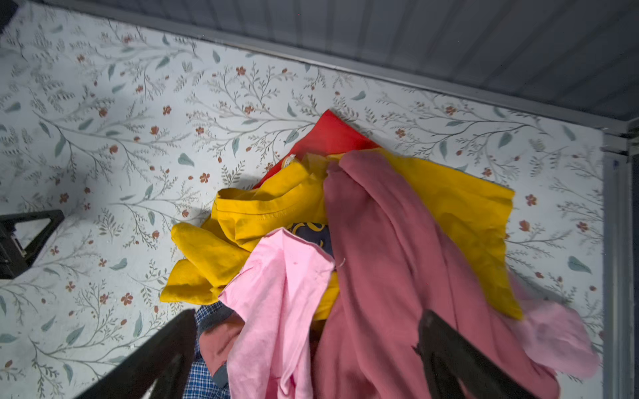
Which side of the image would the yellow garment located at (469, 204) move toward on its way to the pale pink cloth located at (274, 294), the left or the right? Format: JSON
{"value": "left"}
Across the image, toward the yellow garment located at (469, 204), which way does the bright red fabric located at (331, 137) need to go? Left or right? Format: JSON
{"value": "right"}
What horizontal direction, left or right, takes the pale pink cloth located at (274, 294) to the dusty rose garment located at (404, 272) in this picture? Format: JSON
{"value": "right"}
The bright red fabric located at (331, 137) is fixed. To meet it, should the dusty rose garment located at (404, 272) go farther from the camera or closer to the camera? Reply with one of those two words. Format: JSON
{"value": "farther"}
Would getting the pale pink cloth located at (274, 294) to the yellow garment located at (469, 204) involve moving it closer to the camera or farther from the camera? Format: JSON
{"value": "farther"}
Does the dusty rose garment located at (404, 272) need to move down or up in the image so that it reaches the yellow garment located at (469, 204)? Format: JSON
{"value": "up"}
